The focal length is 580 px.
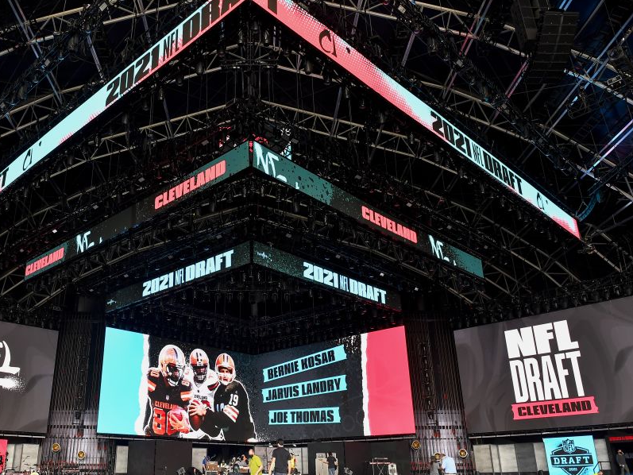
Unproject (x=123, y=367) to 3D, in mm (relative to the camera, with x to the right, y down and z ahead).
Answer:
(-8228, 5557, 23944)

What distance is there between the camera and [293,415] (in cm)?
2748

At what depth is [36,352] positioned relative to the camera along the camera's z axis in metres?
22.9

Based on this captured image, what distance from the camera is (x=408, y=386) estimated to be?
24675 millimetres

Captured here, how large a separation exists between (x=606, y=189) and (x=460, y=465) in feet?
37.5

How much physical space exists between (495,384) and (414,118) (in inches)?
655

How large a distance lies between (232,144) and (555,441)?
722 inches

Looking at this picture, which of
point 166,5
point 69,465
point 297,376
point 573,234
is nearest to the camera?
point 573,234

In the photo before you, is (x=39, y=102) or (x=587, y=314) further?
(x=587, y=314)

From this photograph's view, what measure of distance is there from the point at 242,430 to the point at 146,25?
62.2 ft

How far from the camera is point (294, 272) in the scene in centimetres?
1960

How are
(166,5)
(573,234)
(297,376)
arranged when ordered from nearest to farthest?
(573,234) → (166,5) → (297,376)

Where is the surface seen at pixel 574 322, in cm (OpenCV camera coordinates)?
(949, 313, 2289)

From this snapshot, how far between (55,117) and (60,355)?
1560 centimetres

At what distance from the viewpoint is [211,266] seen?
18812mm

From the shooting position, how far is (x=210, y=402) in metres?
26.9

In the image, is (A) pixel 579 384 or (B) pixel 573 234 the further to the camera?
(A) pixel 579 384

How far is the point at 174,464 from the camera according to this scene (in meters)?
24.3

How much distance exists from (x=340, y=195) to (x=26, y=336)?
15783 millimetres

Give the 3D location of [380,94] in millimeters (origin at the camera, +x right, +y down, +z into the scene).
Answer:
(1044, -2358, 9700)

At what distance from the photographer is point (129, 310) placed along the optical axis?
80.7 ft

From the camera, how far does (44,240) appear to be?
745 inches

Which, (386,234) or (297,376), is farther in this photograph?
(297,376)
